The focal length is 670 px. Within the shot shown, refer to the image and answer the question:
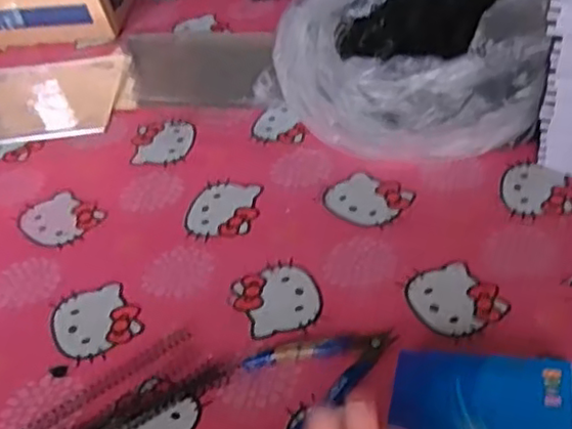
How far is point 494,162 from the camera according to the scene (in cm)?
68.6

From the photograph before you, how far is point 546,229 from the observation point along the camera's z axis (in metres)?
0.610

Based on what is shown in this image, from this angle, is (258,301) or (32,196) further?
(32,196)

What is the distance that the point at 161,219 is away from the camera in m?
0.722

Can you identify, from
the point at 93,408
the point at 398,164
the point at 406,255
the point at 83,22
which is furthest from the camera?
the point at 83,22

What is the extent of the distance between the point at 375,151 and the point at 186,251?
0.220 meters

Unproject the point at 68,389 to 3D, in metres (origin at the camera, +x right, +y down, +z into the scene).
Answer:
(-0.175, 0.146, 0.579)

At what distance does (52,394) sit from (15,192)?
0.299 metres

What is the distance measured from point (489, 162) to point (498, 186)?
3.6 cm

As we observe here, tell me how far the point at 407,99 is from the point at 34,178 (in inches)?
16.91

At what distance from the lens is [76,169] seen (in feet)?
2.684

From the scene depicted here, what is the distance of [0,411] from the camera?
1.886 feet

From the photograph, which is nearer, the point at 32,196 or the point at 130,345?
the point at 130,345

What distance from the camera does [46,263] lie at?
0.707m

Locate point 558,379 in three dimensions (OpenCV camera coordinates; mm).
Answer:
(198, 119, 455)

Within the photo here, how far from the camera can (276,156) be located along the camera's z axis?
0.765 m

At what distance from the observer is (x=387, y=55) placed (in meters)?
0.716

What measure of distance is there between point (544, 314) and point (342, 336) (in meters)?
0.173

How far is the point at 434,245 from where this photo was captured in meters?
0.622

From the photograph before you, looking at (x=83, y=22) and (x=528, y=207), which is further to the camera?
(x=83, y=22)

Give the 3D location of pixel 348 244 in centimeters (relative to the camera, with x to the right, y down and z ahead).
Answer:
(6.2, 2.9, 64.5)

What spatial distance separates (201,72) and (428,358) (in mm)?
982

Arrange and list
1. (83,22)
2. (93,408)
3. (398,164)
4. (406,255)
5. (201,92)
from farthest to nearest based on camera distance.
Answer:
(201,92) > (83,22) > (398,164) > (406,255) > (93,408)
